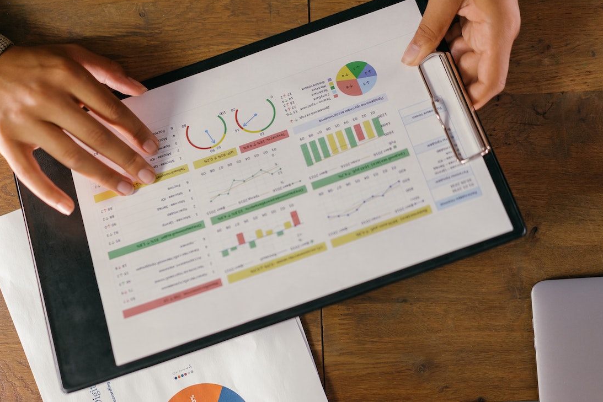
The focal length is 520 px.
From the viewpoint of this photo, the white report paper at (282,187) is 39.2 cm away.
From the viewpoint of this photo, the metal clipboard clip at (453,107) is 38.9 cm away.
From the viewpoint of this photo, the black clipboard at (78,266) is 39.9 cm away.
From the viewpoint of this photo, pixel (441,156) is 38.3 cm away.
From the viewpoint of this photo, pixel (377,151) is 38.9 cm away.
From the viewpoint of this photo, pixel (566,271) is 41.7 cm away.
